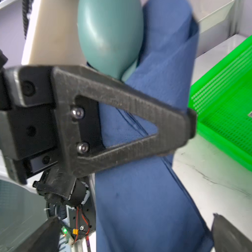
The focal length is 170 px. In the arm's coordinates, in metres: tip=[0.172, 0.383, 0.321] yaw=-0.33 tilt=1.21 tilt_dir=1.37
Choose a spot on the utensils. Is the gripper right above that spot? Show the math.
Utensils: pixel (109, 30)
Going straight down, the gripper lands at: (134, 227)
Gap right in the image ≈ 0.012 m, ignoring height (the point only appears left of the landing spot because of the viewpoint)
Gap up in the image ≈ 0.071 m
Image right, in the arm's axes = (cos(yaw), sin(yaw)) = (cos(-0.33), sin(-0.33)) = (0.946, -0.324)
Image up, in the arm's axes = (-sin(yaw), cos(yaw)) = (0.324, 0.946)
Move = gap right × image right + gap up × image up = 0.012 × (0.946, -0.324) + 0.071 × (0.324, 0.946) = (0.034, 0.063) m
Goal = tip + move = (0.172, 0.383) + (0.034, 0.063) = (0.206, 0.446) m
Length of the move = √(0.034² + 0.063²) = 0.072 m
Lined up (within 0.02 m)? 0.072 ≥ 0.02, so no
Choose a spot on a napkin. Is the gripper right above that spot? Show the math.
Napkin: pixel (142, 191)
Going straight down, the gripper lands at: (134, 227)
Gap right in the image ≈ 0.009 m
Gap up in the image ≈ 0.014 m
Image right, in the arm's axes = (cos(yaw), sin(yaw)) = (cos(-0.33), sin(-0.33)) = (0.946, -0.324)
Image up, in the arm's axes = (-sin(yaw), cos(yaw)) = (0.324, 0.946)
Move = gap right × image right + gap up × image up = 0.009 × (0.946, -0.324) + 0.014 × (0.324, 0.946) = (0.013, 0.010) m
Goal = tip + move = (0.172, 0.383) + (0.013, 0.010) = (0.185, 0.393) m
Length of the move = √(0.013² + 0.010²) = 0.016 m
Lined up (within 0.02 m)? 0.016 < 0.02, so yes
